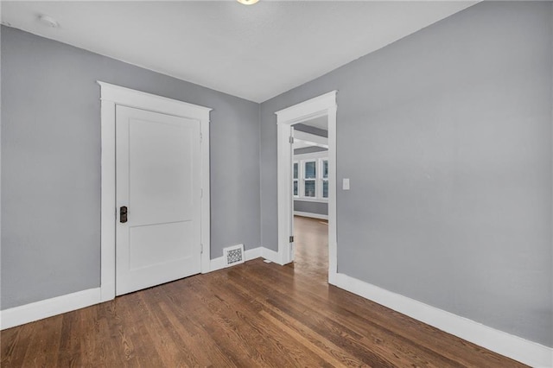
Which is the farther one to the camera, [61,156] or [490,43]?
[61,156]

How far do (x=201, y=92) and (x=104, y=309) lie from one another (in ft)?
9.30

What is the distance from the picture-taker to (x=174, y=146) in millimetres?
2980

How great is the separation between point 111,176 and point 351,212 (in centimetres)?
273

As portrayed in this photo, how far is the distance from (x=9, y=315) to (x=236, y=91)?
11.2 ft

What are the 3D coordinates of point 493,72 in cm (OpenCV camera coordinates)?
(165, -84, 173)

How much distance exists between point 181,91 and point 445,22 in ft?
9.72

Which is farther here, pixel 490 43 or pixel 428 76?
pixel 428 76

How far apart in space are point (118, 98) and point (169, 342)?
8.27 feet

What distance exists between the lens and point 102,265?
245 centimetres

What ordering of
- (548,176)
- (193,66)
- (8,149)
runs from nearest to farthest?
(548,176) → (8,149) → (193,66)

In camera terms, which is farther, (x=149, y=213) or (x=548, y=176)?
(x=149, y=213)

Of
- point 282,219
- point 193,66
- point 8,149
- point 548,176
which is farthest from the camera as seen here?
point 282,219

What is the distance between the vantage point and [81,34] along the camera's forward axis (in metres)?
2.16

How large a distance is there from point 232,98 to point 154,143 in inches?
56.4

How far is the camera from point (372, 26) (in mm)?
2059

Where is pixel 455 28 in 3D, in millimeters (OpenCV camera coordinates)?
(1499, -1304, 1907)

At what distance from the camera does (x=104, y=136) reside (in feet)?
8.10

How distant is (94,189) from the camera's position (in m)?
2.43

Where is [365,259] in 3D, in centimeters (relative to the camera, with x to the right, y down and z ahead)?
(100, 84, 254)

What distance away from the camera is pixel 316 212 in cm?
843

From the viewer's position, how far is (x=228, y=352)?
5.67ft

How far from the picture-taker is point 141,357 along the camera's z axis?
1678mm
